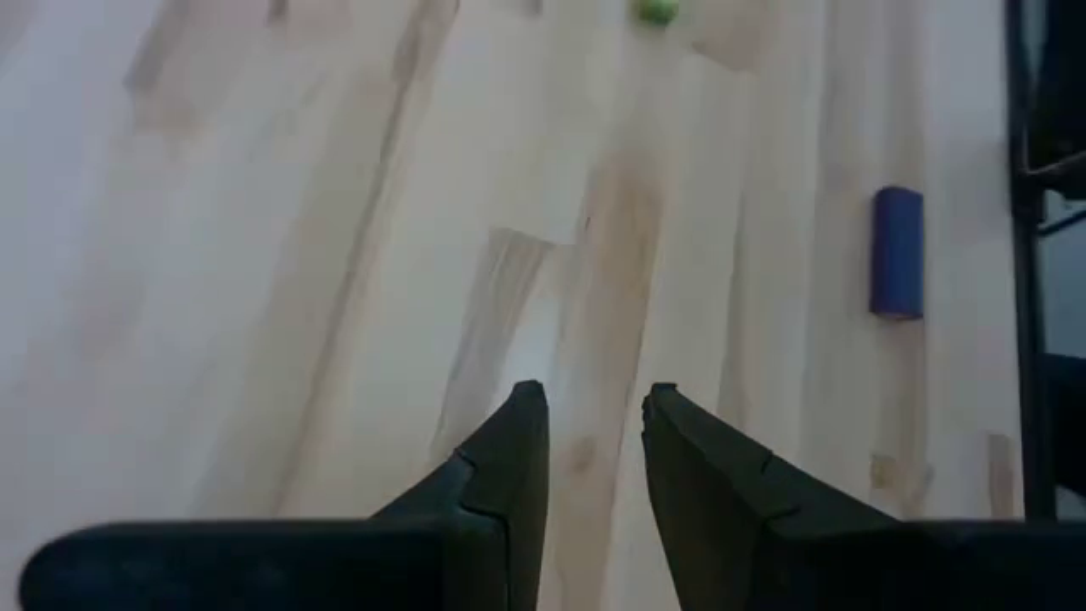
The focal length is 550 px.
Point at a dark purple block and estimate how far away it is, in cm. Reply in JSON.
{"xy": [900, 202], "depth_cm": 31.3}
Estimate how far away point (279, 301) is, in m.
0.241
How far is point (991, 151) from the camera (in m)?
0.356
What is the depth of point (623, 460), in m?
0.258
